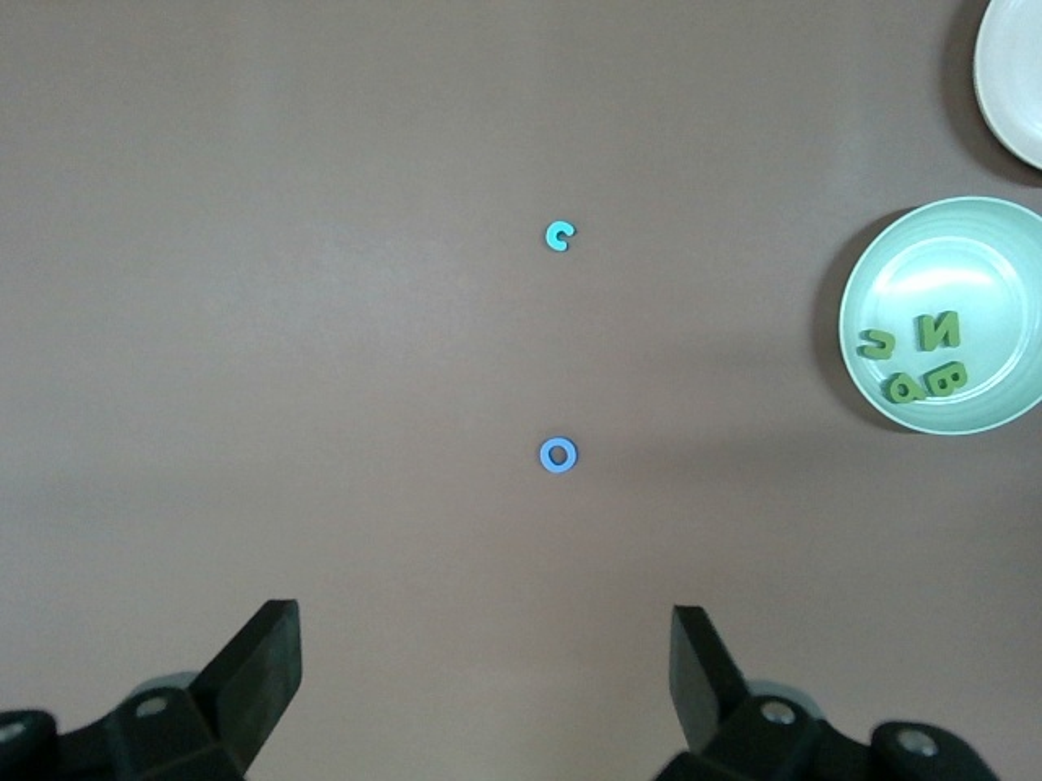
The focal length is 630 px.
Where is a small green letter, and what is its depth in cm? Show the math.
Position in the image: (938, 329)
Endpoints: (918, 334), (958, 328)
Size in pixels = √((958 - 918)² + (334 - 328)²) = 40 px
Physical size ≈ 3.3 cm
Depth = focal length × physical size / size in pixels = 630 × 3.3 / 40 = 52.0 cm
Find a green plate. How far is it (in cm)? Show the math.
Position in the image: (941, 296)
Endpoints: (940, 202), (940, 433)
Size in pixels = 433 - 202 = 231 px
Physical size ≈ 19.4 cm
Depth = focal length × physical size / size in pixels = 630 × 19.4 / 231 = 52.9 cm
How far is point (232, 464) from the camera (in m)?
0.603
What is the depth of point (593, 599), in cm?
60.1
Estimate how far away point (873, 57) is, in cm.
52.2
